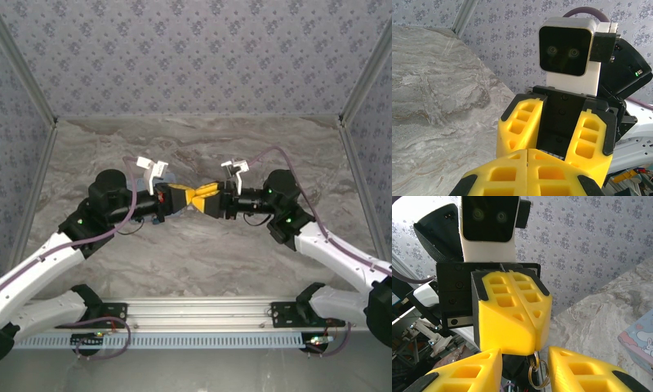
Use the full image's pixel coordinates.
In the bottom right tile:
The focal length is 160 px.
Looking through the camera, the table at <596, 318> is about 53 cm away.
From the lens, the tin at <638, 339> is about 31 cm away.
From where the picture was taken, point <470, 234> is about 12 cm away.
